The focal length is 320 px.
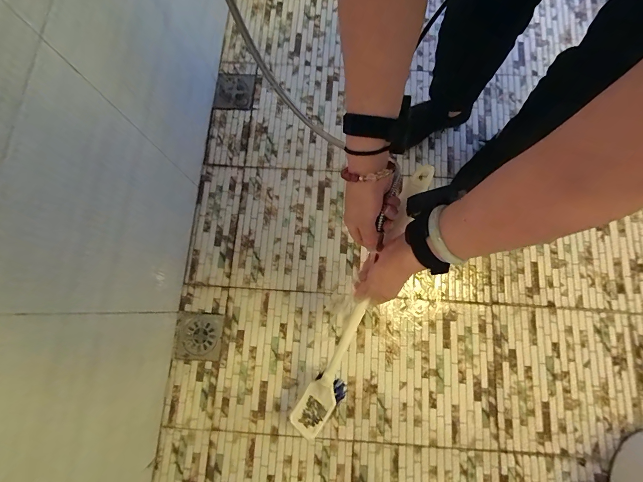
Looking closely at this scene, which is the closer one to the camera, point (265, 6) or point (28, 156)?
point (28, 156)

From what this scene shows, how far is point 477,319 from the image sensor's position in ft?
2.348

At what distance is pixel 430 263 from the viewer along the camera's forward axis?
1.250 feet

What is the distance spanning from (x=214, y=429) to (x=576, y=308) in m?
0.844

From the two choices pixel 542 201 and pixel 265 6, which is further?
pixel 265 6

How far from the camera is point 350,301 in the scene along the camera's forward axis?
72.5 centimetres

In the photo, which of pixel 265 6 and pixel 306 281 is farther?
pixel 265 6

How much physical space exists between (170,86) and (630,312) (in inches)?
43.40

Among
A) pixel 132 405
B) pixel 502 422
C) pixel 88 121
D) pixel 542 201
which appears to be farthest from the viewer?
pixel 502 422

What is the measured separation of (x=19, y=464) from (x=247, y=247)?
1.614ft

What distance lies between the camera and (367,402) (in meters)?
0.687

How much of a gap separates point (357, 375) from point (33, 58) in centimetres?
72.0

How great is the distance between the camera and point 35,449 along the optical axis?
0.387 m

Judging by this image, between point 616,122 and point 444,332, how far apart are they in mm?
580

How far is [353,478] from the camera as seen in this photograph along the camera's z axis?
65.9 centimetres

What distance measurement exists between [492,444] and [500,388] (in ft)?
0.376

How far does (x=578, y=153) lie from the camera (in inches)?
9.15

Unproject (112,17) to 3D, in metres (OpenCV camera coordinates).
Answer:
(-0.295, -0.316, 0.449)

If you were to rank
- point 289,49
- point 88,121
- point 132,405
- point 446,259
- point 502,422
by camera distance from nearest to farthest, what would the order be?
point 446,259 → point 88,121 → point 132,405 → point 502,422 → point 289,49

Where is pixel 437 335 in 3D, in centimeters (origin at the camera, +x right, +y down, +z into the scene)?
(25.9, 21.0, 70.8)

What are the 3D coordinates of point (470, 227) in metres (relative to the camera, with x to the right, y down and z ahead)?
(0.146, -0.013, 0.311)

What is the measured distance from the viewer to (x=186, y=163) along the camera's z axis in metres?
0.708

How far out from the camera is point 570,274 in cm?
74.2
